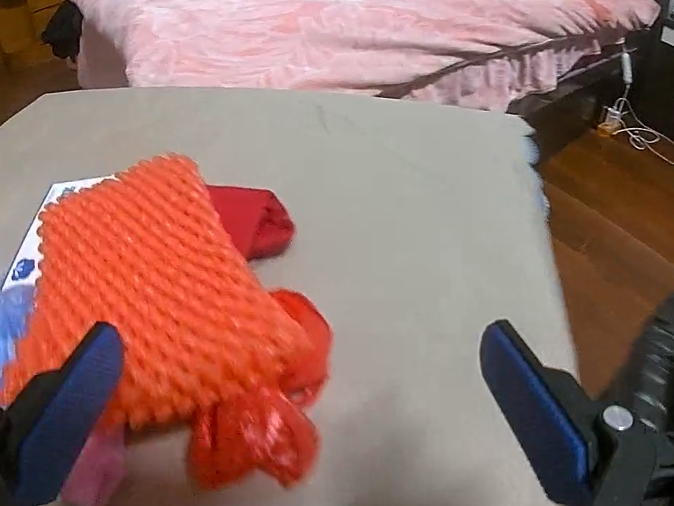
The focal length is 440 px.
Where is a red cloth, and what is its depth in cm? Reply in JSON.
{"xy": [259, 225], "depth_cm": 23.6}
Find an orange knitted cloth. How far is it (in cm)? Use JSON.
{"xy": [140, 251], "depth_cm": 16.7}
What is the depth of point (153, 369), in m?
0.124
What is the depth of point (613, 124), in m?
1.294
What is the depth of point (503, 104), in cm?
89.7
